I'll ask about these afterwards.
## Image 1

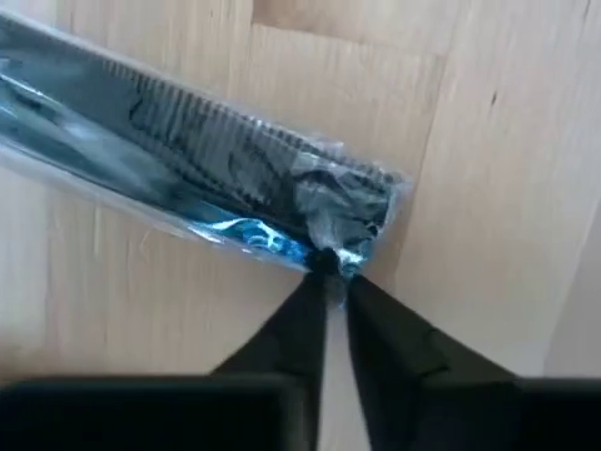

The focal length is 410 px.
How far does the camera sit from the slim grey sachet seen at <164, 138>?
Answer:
4 inches.
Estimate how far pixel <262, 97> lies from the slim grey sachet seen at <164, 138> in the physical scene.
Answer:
1 inch.
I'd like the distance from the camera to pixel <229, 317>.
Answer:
4 inches.
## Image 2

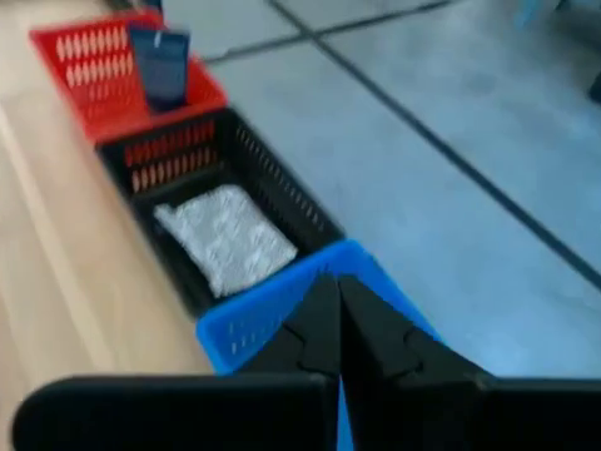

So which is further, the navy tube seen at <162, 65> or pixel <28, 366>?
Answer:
The navy tube seen at <162, 65>.
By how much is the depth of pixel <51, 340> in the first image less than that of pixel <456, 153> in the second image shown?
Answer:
63 inches.
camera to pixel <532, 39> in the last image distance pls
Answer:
97 inches.
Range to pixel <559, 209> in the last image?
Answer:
64 inches.
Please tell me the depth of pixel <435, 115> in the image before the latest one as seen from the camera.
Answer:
4 inches.
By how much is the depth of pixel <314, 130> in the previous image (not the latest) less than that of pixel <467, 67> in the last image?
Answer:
81 inches.
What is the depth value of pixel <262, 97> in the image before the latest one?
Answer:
4 inches.
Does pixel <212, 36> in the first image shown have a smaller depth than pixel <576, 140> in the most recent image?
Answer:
Yes.
